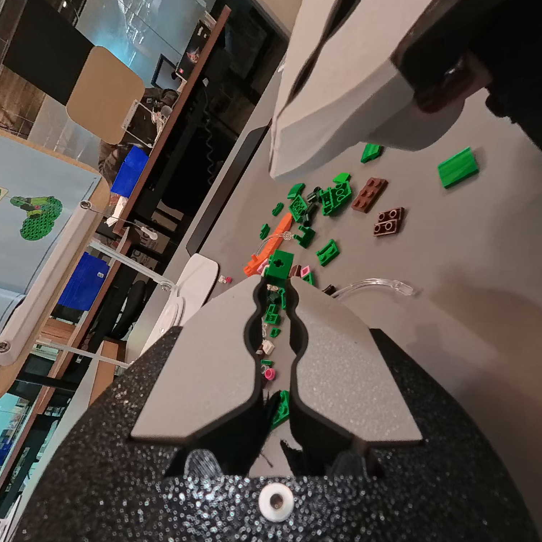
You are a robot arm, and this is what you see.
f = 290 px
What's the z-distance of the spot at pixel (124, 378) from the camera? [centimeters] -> Somewhere near 7.5 cm.
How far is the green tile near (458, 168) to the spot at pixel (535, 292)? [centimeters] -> 7.8 cm
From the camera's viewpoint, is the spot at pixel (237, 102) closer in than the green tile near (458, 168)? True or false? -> false
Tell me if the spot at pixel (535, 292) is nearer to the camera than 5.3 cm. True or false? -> false
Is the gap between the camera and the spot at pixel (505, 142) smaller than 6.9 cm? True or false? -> false
